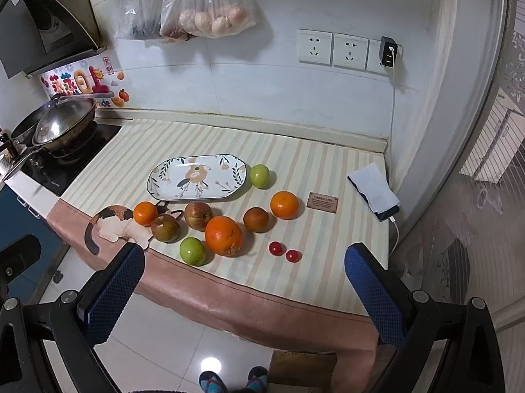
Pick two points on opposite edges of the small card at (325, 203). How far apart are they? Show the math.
Real size ≈ 7.6 cm
Edges: (307, 199), (337, 206)
Apparent size = sqrt((337 - 307)^2 + (206 - 199)^2) = 31 px
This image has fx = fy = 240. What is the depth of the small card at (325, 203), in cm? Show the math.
Distance = focal length * real size / apparent size = 240 * 7.6 / 31 = 58.8 cm
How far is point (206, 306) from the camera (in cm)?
42.4
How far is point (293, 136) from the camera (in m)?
0.75
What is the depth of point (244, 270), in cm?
47.3
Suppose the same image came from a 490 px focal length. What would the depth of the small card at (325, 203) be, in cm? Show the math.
Distance = focal length * real size / apparent size = 490 * 7.6 / 31 = 120.1 cm
